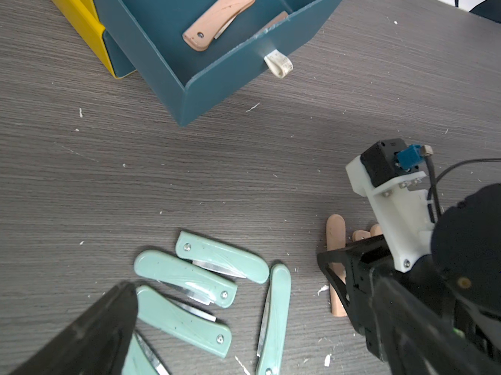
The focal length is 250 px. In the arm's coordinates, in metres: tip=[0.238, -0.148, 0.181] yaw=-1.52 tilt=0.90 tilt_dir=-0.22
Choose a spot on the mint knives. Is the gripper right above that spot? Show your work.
Mint knives: at (184, 276)
Where the gripper would land: (196, 276)
Offset right in the image ~ -0.011 m
Offset up in the image ~ 0.001 m
Image right, in the arm's axes = (cos(yaw), sin(yaw)) = (cos(-1.52), sin(-1.52)) = (0.051, -0.999)
Image up, in the arm's axes = (-sin(yaw), cos(yaw)) = (0.999, 0.051)
Move = offset right * image right + offset up * image up = -0.011 * (0.051, -0.999) + 0.001 * (0.999, 0.051) = (0.000, 0.011) m
New position = tip + move = (0.238, -0.148) + (0.000, 0.011) = (0.238, -0.137) m
Distance to move = sqrt(0.000**2 + 0.011**2) = 0.011 m
Lined up (within 0.02 m)? 0.011 < 0.02, so yes
